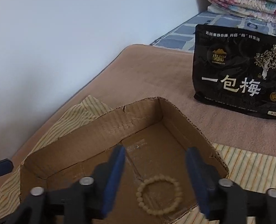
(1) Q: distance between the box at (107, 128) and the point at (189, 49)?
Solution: 39.6 cm
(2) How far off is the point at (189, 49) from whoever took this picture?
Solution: 51.2 cm
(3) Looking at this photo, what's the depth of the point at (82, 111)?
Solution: 37.1 cm
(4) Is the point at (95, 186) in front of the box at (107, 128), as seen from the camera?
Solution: yes
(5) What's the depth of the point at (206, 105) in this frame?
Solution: 31.5 cm
